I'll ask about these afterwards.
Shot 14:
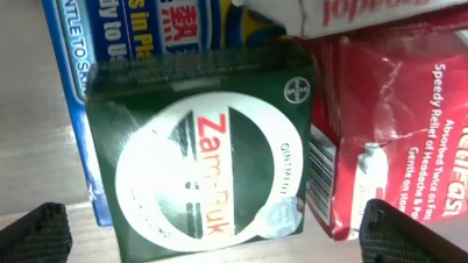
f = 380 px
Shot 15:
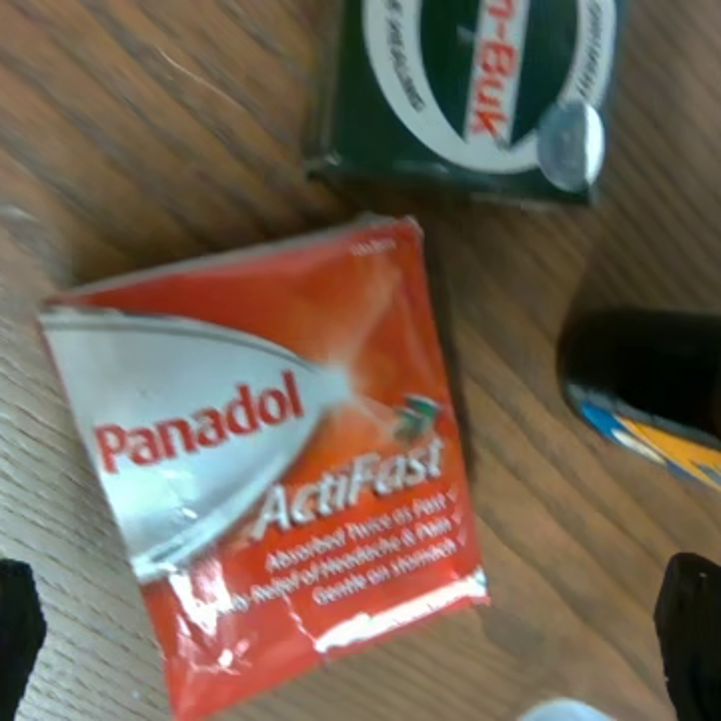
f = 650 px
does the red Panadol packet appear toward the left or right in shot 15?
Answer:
left
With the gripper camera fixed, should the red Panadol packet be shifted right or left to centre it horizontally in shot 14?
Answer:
left
